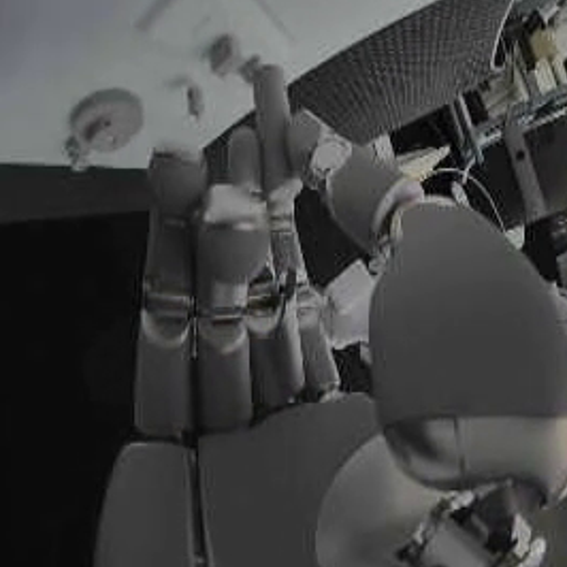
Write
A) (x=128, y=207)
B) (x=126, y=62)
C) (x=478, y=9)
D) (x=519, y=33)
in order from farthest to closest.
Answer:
(x=519, y=33) > (x=128, y=207) > (x=478, y=9) > (x=126, y=62)

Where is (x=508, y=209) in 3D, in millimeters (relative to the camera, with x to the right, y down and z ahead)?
(1017, -246, 1009)

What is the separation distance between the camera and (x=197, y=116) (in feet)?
0.712

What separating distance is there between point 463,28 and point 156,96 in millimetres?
376

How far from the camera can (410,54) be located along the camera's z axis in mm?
301

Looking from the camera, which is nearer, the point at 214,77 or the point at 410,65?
the point at 214,77

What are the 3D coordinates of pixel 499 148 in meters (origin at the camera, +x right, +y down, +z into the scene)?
(0.991, -0.488, 0.996)

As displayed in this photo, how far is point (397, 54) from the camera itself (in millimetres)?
296

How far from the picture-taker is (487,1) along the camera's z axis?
205 mm

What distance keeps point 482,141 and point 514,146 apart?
15.3cm

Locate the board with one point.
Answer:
(33, 1)

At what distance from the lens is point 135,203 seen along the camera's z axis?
43.5 centimetres

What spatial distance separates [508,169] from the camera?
3.213 feet

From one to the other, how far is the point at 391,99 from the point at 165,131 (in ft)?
1.237

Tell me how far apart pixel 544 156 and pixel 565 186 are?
0.149 meters

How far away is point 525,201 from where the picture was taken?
36.43 inches

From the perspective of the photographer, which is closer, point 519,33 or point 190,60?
point 190,60

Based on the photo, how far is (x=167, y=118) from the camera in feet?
0.859
